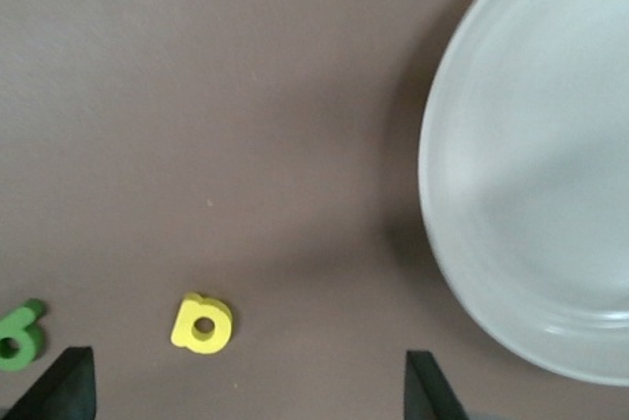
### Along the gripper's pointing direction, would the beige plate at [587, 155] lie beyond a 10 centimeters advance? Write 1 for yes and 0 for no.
0

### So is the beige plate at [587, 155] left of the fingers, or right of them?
right

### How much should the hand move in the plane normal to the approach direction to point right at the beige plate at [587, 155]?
right: 13.8 centimeters / up: 5.9 centimeters

